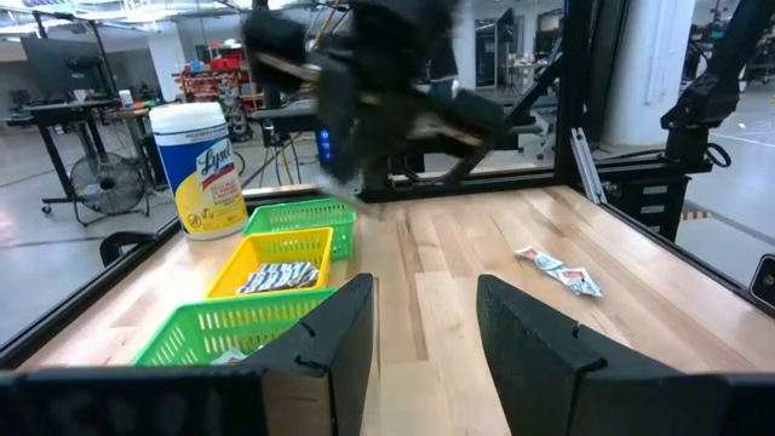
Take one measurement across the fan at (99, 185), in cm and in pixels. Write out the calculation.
Actual size ≈ 55.1 cm
Opposite edges: (74, 190), (142, 178)
Apparent size = sqrt((142 - 74)^2 + (190 - 178)^2) = 69 px
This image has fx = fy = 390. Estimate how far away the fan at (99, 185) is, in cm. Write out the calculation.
Depth = focal length * actual size / apparent size = 390 * 55.1 / 69 = 311.4 cm
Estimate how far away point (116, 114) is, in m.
3.279
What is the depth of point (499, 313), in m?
0.088
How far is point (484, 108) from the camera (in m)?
0.277
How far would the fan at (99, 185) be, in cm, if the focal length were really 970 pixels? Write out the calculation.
Depth = focal length * actual size / apparent size = 970 * 55.1 / 69 = 774.6 cm
